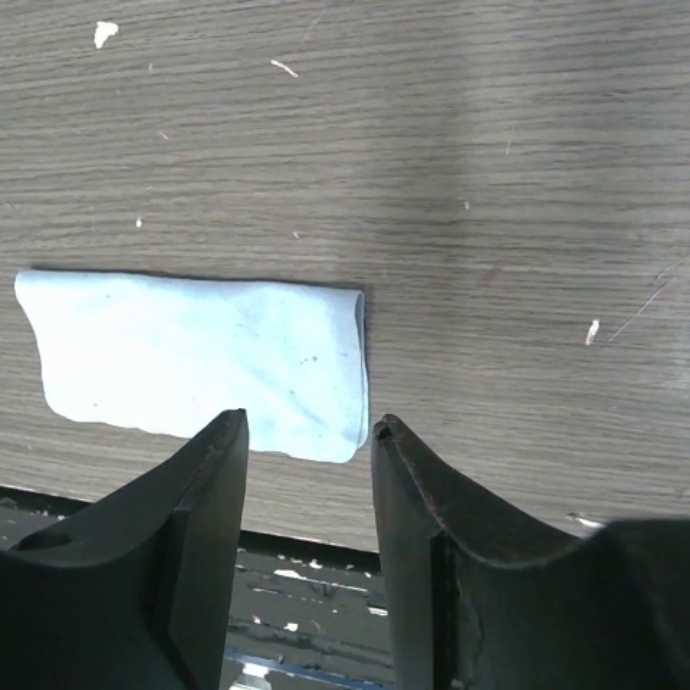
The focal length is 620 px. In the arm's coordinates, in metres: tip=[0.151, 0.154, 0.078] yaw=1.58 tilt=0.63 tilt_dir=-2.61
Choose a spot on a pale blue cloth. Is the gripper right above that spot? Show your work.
Pale blue cloth: at (170, 351)
Spot straight below the gripper: (378, 342)
Error right in the picture: about -0.080 m
Error up in the picture: about -0.011 m
Picture right, in the arm's axes = (cos(yaw), sin(yaw)) = (cos(1.58), sin(1.58)) = (-0.009, 1.000)
Picture up, in the arm's axes = (-sin(yaw), cos(yaw)) = (-1.000, -0.009)
Move = error right * picture right + error up * picture up = -0.080 * (-0.009, 1.000) + (-0.011) * (-1.000, -0.009) = (0.012, -0.080) m
Goal = tip + move = (0.151, 0.154) + (0.012, -0.080) = (0.163, 0.074) m
Distance to move = sqrt(0.012^2 + (-0.080)^2) = 0.081 m
Lined up (within 0.02 m)? 0.081 >= 0.02, so no
